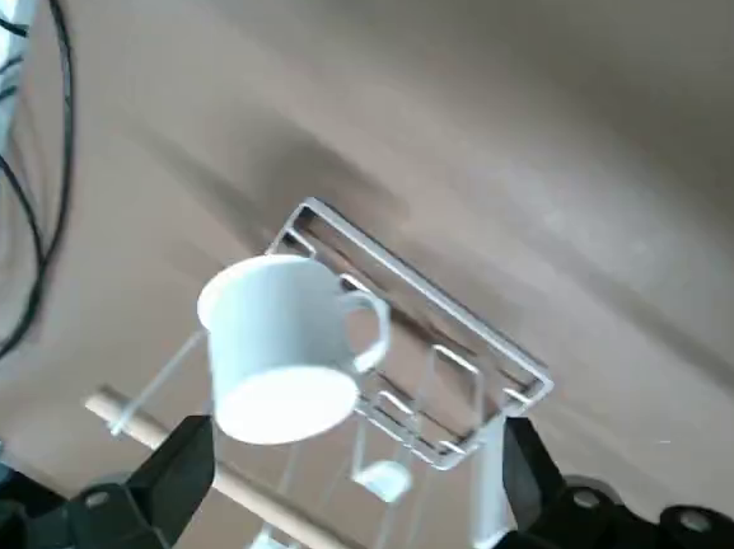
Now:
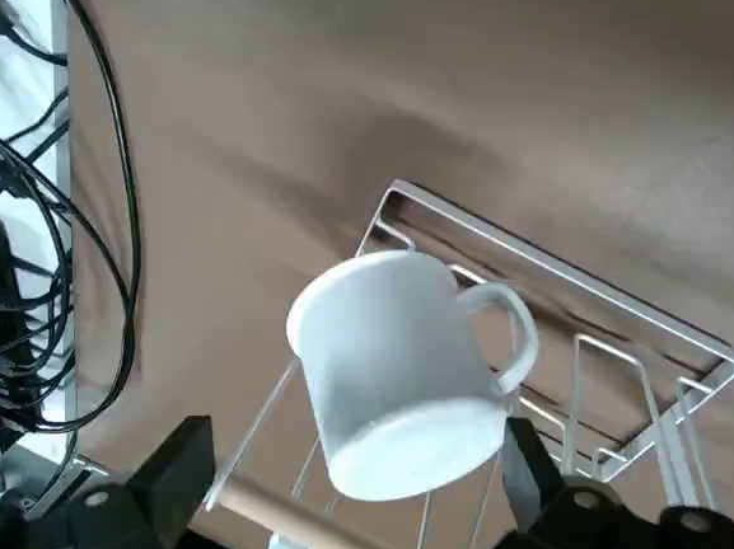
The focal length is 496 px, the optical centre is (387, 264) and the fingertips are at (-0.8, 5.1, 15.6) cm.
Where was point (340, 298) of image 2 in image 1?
[247, 284]
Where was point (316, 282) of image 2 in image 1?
[228, 270]
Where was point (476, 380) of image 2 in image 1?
[334, 356]
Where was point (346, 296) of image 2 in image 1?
[252, 284]
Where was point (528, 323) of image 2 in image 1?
[385, 324]
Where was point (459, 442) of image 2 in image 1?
[316, 399]
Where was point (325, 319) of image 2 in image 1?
[232, 298]
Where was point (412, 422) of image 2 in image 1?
[284, 377]
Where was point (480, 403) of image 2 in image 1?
[338, 373]
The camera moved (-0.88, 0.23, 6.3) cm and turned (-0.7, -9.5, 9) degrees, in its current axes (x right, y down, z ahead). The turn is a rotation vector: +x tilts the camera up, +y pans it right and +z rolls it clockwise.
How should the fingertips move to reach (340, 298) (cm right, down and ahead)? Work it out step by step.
Match in image 1: (247, 284)
Lens distortion: small
With the camera's turn undone = (247, 284) rotated by (0.7, 9.5, -9) degrees = (336, 292)
Shift in y = 292 − 298 = -6 px, too small to triangulate
Estimated depth ≈ 18.7 cm
Right of the camera = (x − centre x) × depth / focal length = (340 − 387) × 18.7 / 496 = -1.8 cm
Down from the camera = (y − centre y) × depth / focal length = (298 − 264) × 18.7 / 496 = 1.3 cm
Offset = (right, down, depth) − fingertips = (-1.8, 1.3, 18.7) − (-0.8, 5.1, 15.6) = (-1.0, -3.8, 3.1) cm
Would closing now pinch that exact spot? no
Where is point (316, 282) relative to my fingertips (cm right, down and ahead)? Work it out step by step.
Match in image 1: (228, 270)
Lens distortion: small
With the camera's turn undone = (228, 270) rotated by (0.7, 9.5, -9) degrees = (317, 281)
Shift in x = 317 − 316 = 1 px, too small to triangulate
Estimated depth ≈ 19.8 cm
Right of the camera = (x − centre x) × depth / focal length = (316 − 387) × 19.8 / 496 = -2.8 cm
Down from the camera = (y − centre y) × depth / focal length = (282 − 264) × 19.8 / 496 = 0.7 cm
Offset = (right, down, depth) − fingertips = (-2.8, 0.7, 19.8) − (-0.8, 5.1, 15.6) = (-2.0, -4.4, 4.2) cm
Would closing now pinch that exact spot? no
